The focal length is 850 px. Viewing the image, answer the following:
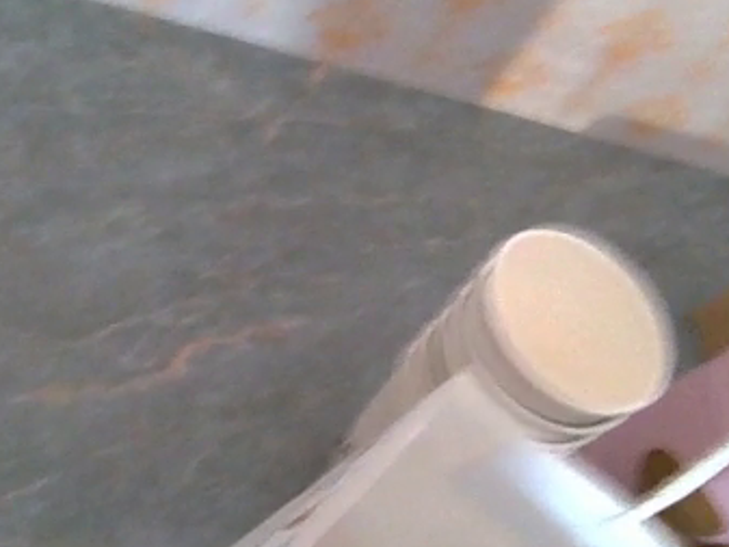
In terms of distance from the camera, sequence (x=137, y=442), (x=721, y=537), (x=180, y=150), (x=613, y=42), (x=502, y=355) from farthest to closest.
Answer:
1. (x=613, y=42)
2. (x=180, y=150)
3. (x=721, y=537)
4. (x=137, y=442)
5. (x=502, y=355)

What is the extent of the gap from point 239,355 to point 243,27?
0.271 m

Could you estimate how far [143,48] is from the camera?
0.609 m

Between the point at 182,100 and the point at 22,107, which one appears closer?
the point at 22,107

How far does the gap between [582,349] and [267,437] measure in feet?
0.678

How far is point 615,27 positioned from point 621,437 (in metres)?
0.328

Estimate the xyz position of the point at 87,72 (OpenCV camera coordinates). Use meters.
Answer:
(-0.187, -0.135, 0.576)

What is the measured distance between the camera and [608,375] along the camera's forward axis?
35.6 cm

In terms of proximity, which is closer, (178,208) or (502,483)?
(502,483)

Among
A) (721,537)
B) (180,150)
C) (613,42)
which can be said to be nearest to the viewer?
(721,537)

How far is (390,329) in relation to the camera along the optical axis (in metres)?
0.572

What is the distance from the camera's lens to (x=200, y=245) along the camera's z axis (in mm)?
541

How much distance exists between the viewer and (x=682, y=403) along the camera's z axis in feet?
1.606

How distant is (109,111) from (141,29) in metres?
0.085

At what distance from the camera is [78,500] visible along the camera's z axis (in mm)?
422

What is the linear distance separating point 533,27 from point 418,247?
19.7 centimetres

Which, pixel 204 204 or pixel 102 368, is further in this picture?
pixel 204 204

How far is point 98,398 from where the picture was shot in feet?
1.499

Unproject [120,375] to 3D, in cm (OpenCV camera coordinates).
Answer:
(-13.9, 5.8, 47.0)

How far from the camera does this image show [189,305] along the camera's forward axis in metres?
0.514

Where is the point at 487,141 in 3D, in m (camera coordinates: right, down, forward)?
(0.098, -0.104, 0.717)

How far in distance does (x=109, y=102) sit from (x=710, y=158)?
1.800 feet

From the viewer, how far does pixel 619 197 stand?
29.69 inches
